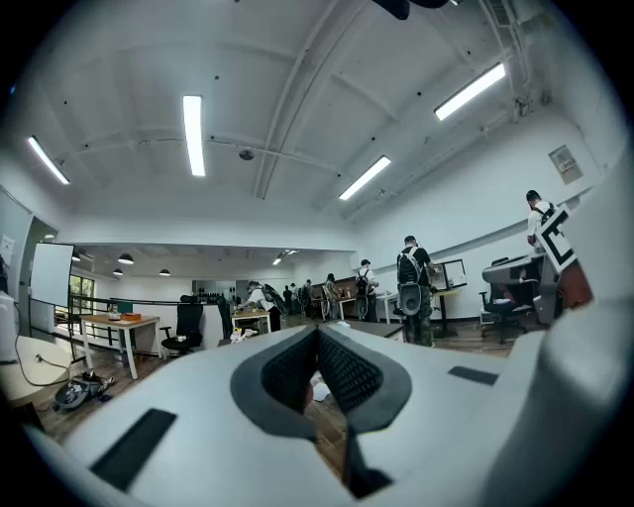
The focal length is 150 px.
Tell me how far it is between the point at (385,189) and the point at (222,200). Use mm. 3638
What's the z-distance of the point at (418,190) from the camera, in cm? 284.8
